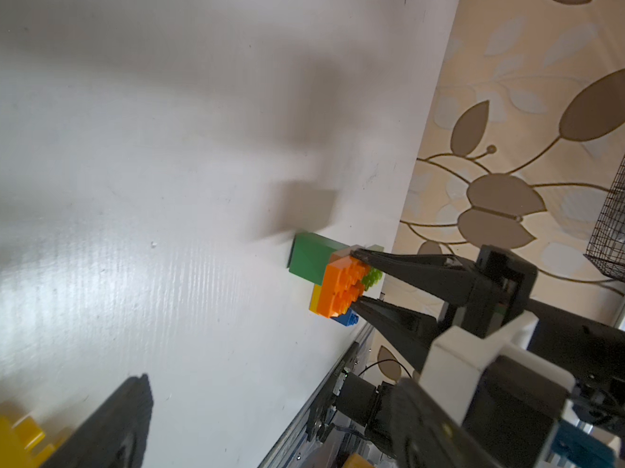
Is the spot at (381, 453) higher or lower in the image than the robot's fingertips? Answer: The spot at (381, 453) is lower in the image.
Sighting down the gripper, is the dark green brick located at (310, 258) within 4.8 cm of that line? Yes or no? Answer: no
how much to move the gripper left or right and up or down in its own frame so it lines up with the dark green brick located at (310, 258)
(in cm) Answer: The gripper should go 3.2 cm to the right and 6.3 cm down.
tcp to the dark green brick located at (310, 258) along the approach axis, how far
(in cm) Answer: Estimated 16.0 cm.
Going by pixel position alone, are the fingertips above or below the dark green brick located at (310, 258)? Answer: In the image, the fingertips are below the dark green brick located at (310, 258).
